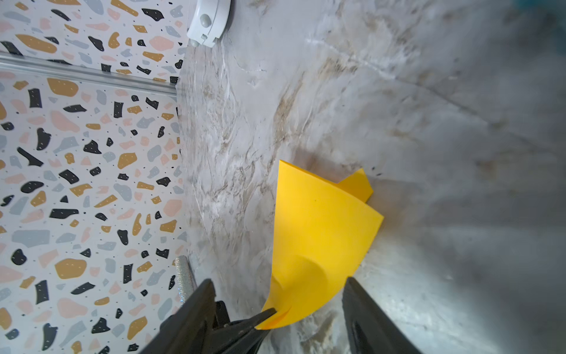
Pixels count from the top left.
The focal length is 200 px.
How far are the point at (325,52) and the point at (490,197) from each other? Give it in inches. About 4.9in.
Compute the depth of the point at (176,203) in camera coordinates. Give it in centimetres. Roughly 72.5cm.
